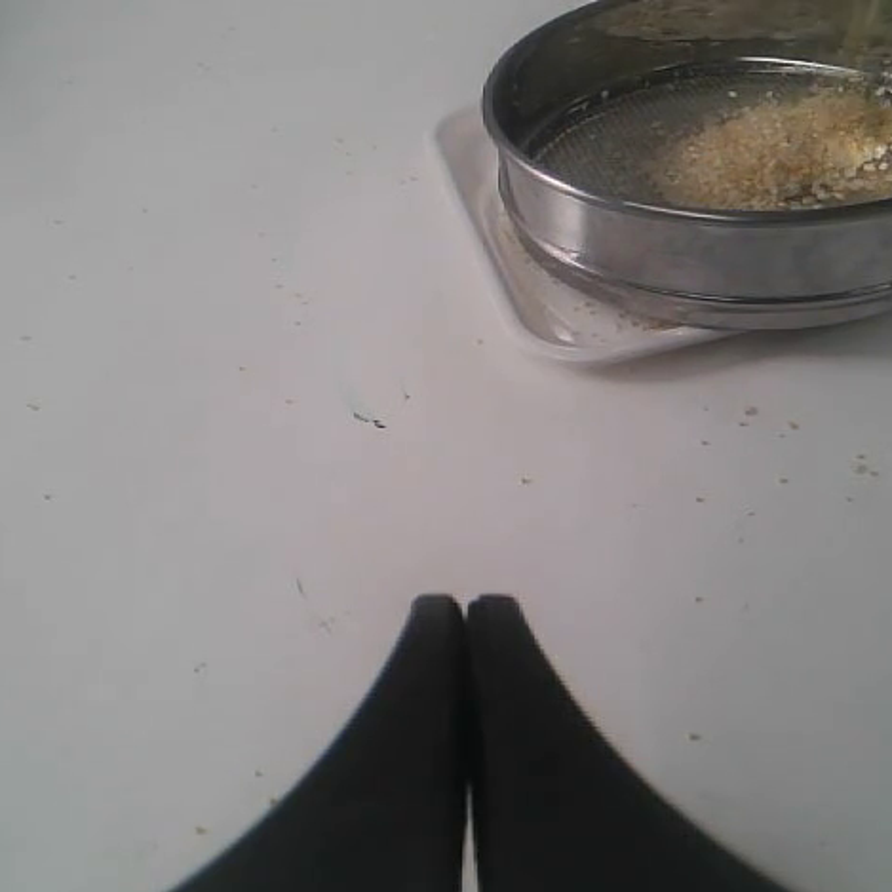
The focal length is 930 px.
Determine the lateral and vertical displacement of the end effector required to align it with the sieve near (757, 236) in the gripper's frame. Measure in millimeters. right: 92 mm and up: 22 mm
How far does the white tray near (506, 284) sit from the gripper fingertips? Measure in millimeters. about 261 mm
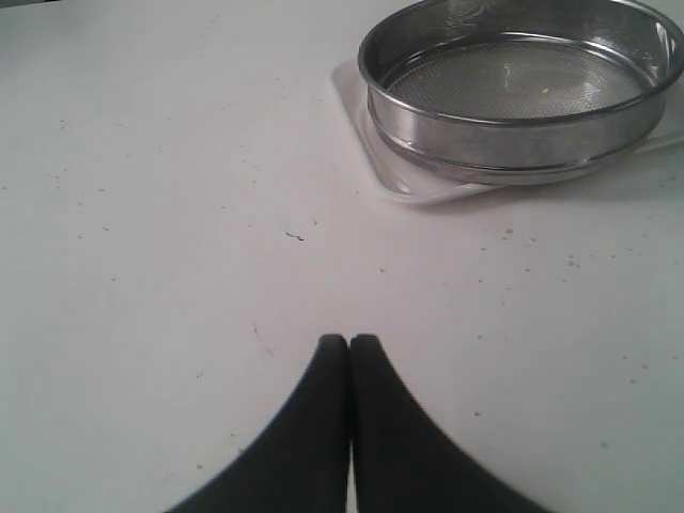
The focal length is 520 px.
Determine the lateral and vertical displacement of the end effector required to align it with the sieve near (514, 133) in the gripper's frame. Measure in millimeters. right: 93 mm and up: 22 mm
